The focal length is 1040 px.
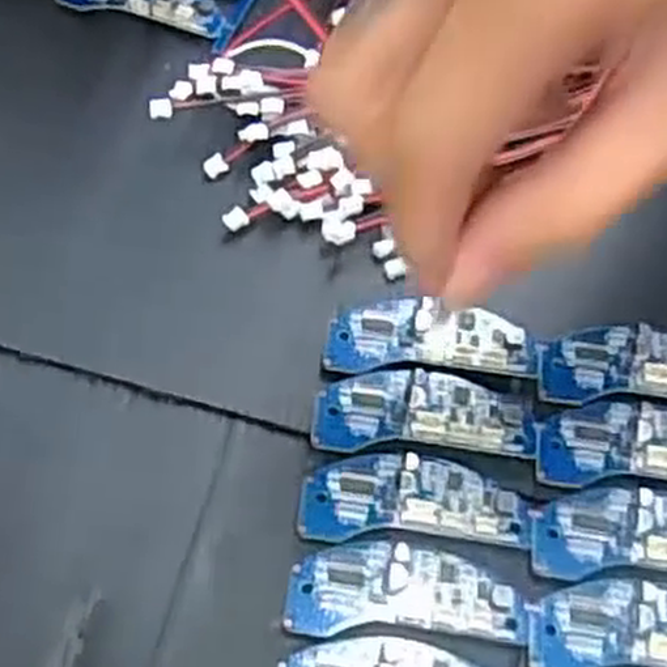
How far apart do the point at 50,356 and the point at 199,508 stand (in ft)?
0.225

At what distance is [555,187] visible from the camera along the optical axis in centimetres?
19.4

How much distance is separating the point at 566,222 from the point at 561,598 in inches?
5.25

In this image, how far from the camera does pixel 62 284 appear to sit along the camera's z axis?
339 mm

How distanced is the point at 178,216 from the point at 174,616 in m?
0.135

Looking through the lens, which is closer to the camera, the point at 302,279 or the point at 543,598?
the point at 543,598

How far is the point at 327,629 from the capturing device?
11.15 inches

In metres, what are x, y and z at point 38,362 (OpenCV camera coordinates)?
(-0.093, 0.009, 0.321)

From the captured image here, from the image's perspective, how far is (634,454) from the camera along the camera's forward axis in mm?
310

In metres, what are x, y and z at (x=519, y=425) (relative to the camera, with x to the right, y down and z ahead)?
(0.054, 0.027, 0.313)

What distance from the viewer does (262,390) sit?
32.0 centimetres

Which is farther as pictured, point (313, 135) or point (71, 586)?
point (313, 135)

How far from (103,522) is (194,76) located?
16.8 centimetres

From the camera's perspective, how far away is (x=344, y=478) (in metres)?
0.304

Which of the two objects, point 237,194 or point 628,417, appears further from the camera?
point 237,194

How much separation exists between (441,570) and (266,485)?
55 mm

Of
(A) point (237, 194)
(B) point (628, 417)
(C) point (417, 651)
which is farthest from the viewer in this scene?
(A) point (237, 194)

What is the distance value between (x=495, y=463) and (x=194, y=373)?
0.308 ft

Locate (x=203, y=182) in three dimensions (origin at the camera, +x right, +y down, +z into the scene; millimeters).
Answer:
(-46, -53, 359)

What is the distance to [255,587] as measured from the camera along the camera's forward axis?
0.294 metres

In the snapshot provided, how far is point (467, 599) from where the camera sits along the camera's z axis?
28.9 cm

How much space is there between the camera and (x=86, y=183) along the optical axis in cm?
36.2

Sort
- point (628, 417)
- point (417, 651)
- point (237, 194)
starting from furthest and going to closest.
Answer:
point (237, 194), point (628, 417), point (417, 651)
